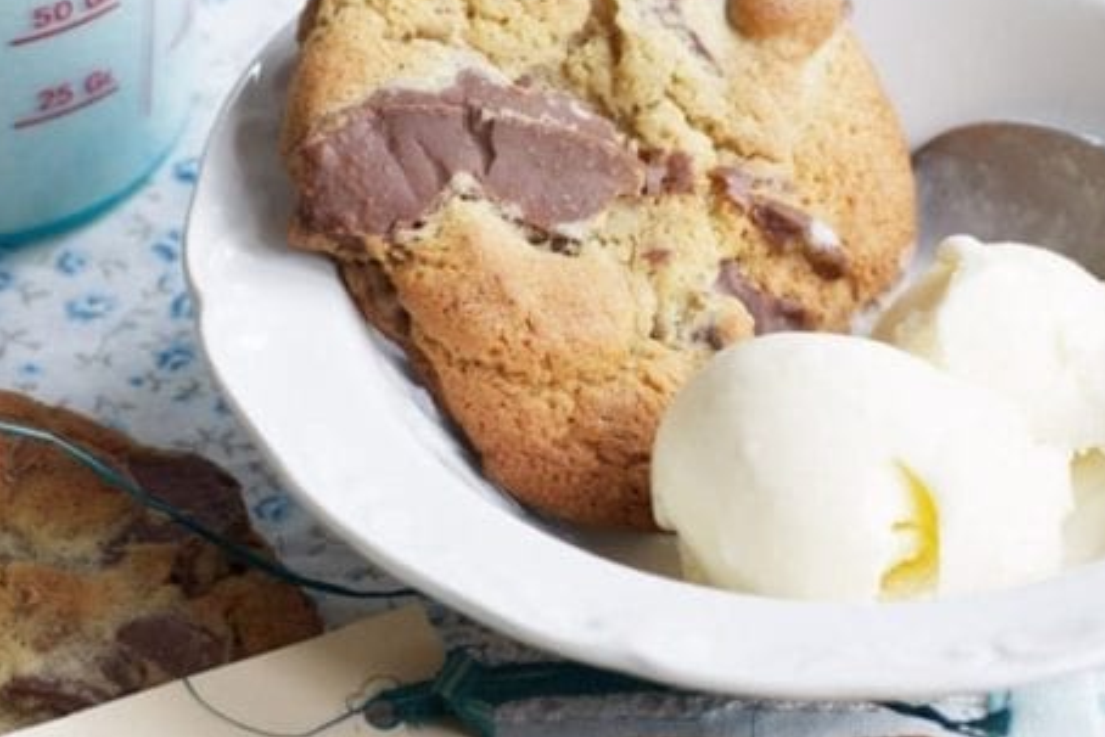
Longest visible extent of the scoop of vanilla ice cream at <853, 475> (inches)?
Approximately 2.1in.
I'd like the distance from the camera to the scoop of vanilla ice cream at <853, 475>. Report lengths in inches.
Its depth is about 20.5in.
